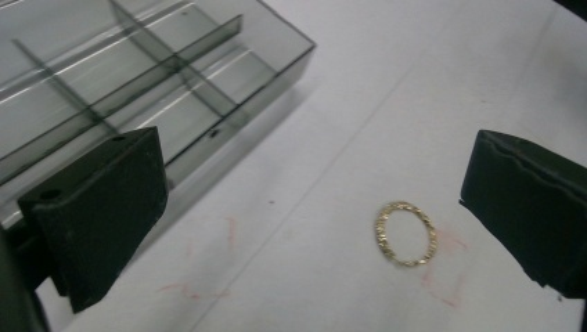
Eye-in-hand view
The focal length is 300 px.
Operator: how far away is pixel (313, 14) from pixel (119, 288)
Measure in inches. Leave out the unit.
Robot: 10.0
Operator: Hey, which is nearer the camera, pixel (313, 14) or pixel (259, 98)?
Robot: pixel (259, 98)
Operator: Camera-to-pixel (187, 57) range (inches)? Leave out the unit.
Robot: 7.8
